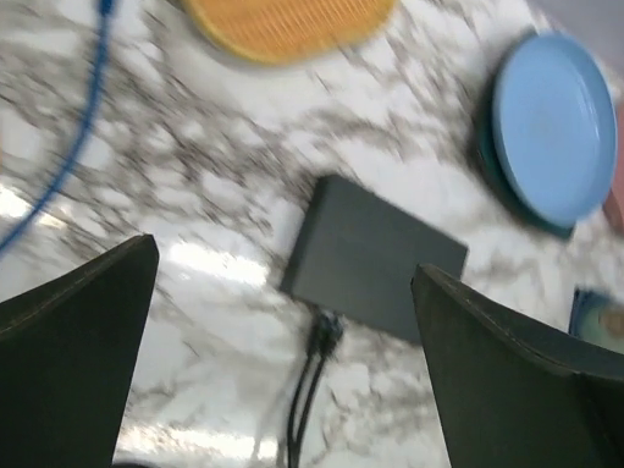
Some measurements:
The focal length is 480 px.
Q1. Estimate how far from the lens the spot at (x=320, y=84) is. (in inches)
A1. about 15.3 inches

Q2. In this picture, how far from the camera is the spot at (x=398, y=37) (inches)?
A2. about 17.0 inches

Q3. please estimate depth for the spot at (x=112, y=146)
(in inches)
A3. about 12.0 inches

